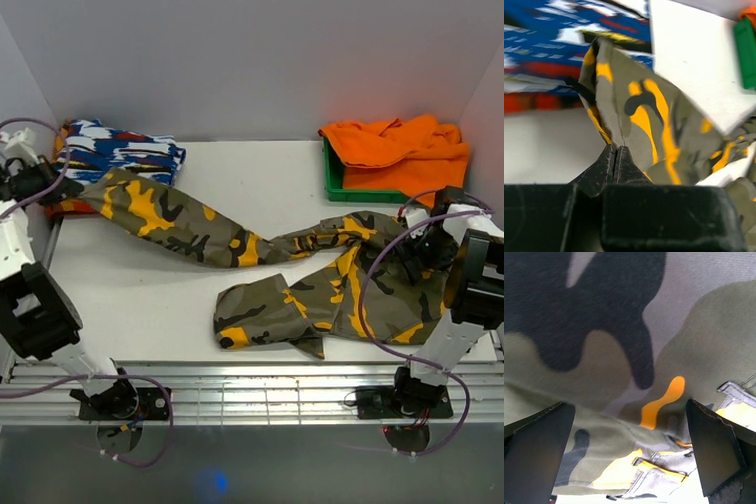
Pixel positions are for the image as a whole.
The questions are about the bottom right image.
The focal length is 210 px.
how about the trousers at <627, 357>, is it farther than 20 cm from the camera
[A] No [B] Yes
A

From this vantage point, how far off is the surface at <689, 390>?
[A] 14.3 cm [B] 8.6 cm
A

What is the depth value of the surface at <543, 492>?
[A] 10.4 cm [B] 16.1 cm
A

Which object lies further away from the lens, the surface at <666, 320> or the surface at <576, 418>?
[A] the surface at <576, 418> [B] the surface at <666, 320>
A

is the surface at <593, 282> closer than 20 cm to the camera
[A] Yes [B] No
A

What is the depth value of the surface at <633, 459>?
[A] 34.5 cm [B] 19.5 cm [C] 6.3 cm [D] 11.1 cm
B

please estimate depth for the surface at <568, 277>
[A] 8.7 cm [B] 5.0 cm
A

